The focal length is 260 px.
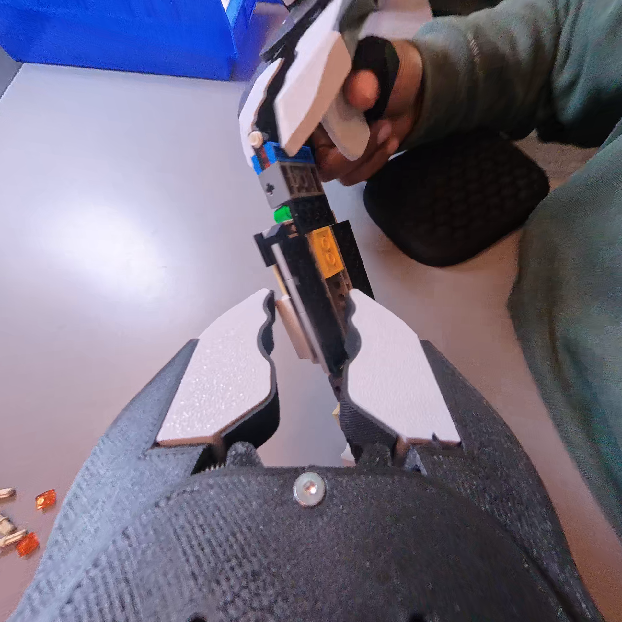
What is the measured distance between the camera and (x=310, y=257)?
12.2 cm

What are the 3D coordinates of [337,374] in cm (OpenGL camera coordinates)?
(1.3, -3.0, -12.5)

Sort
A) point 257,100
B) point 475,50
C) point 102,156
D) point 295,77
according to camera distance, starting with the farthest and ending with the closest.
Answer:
point 102,156
point 475,50
point 257,100
point 295,77

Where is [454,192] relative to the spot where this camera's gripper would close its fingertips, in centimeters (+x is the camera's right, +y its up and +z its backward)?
(13.7, 10.4, -10.5)

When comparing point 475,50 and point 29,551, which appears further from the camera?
point 475,50

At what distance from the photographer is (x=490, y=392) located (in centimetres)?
20.2

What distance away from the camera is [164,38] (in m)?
0.29

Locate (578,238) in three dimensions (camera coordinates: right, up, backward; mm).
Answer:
(201, 55, -196)

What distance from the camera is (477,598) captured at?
38 mm

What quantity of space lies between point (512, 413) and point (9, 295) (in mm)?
409

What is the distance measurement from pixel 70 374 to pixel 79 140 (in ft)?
0.84

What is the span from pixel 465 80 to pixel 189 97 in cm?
29.6

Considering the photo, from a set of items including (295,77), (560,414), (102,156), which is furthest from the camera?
(102,156)

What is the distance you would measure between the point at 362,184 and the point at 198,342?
0.25 metres

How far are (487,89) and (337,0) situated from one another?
19.2 centimetres

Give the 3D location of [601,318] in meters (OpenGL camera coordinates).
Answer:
(0.196, -0.005, -0.176)

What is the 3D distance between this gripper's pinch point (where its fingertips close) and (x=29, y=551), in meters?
0.22

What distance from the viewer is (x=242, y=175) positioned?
10.69 inches

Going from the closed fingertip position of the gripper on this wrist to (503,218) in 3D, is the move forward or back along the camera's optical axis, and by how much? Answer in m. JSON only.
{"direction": "forward", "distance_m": 0.098}

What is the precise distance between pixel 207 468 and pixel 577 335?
250 millimetres

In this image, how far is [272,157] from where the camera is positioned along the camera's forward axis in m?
0.12

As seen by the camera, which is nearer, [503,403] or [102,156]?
[503,403]

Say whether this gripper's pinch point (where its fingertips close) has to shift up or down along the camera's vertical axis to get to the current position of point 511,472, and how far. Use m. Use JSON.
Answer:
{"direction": "down", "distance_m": 0.044}

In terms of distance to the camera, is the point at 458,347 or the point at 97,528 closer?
the point at 97,528

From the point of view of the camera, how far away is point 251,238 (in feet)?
0.80

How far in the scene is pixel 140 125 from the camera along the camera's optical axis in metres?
0.29

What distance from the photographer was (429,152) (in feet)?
0.88
